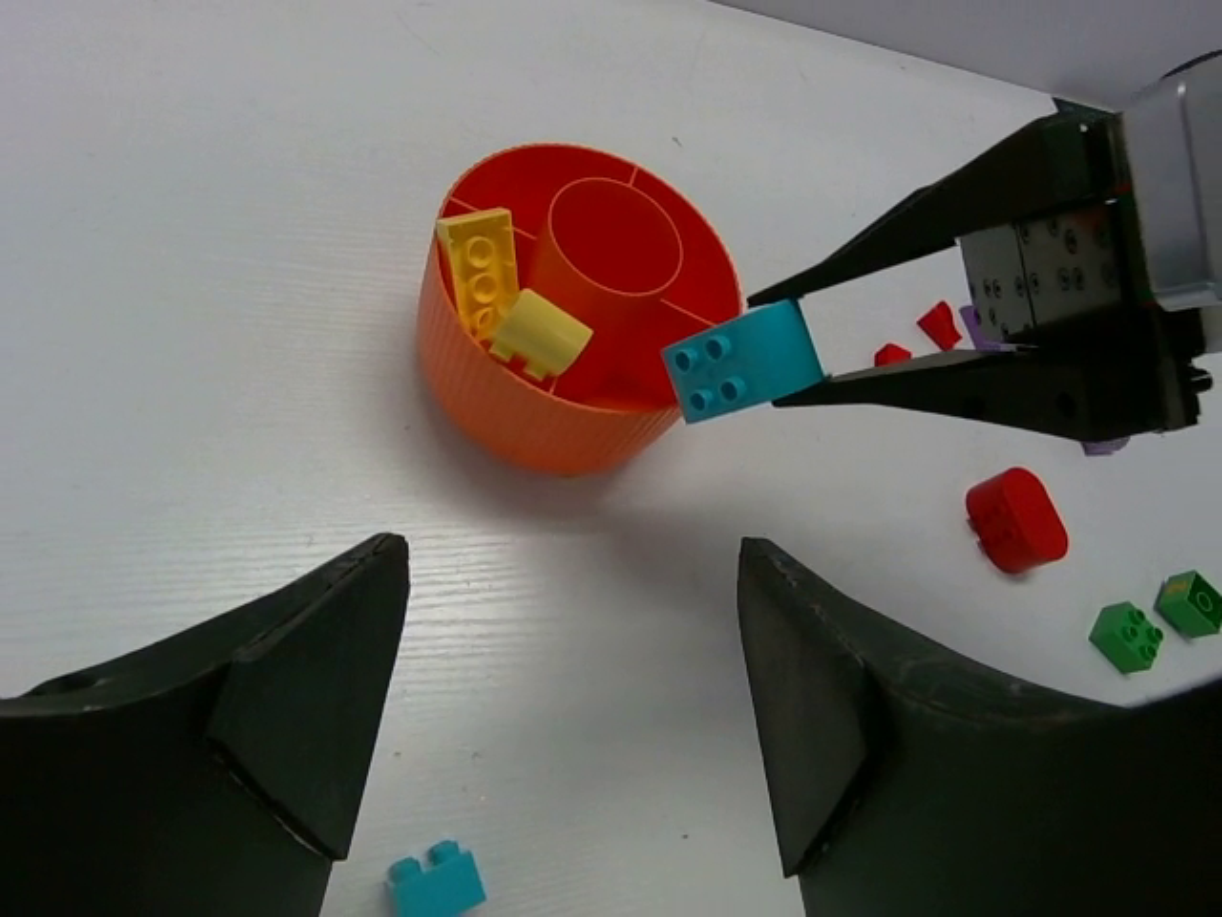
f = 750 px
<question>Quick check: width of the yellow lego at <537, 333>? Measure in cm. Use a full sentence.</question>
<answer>A gripper closing on the yellow lego at <537, 333> needs an opening of about 3.1 centimeters.</answer>
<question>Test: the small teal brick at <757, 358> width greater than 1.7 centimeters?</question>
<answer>yes</answer>
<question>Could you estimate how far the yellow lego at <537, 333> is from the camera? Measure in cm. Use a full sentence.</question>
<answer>From where the picture was taken, the yellow lego at <537, 333> is about 29.1 centimeters away.</answer>
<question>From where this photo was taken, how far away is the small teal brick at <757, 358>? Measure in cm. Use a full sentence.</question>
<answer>The estimated depth of the small teal brick at <757, 358> from the camera is 26.5 centimeters.</answer>
